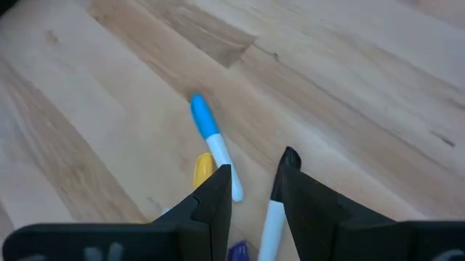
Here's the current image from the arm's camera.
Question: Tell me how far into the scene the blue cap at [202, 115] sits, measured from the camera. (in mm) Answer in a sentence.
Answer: It's 182 millimeters away.

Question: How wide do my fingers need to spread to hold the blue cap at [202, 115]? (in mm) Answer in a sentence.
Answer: I'd estimate 15 millimeters.

